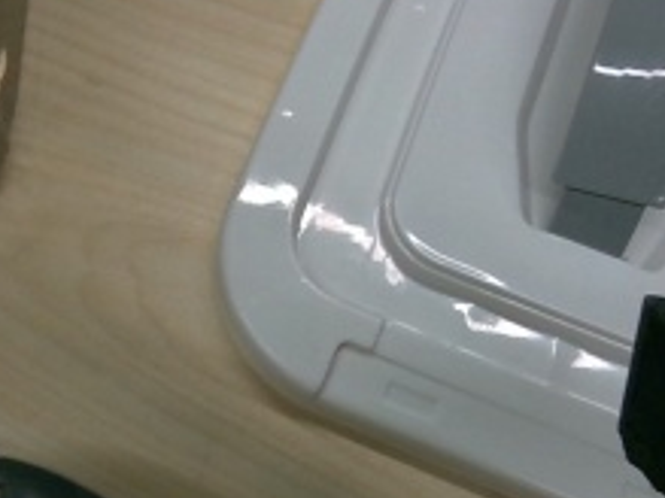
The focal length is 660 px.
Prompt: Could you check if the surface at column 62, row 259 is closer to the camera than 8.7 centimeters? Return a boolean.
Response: False

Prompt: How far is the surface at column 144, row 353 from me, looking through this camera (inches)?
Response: 6.2 inches.

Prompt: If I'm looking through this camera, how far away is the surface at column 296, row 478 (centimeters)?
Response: 15.0 centimeters.

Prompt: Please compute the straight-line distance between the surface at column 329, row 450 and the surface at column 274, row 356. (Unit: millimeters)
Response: 25 millimeters.

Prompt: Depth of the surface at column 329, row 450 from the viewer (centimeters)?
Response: 15.3 centimeters.

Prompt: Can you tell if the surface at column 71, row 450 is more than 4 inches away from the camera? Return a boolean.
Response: True

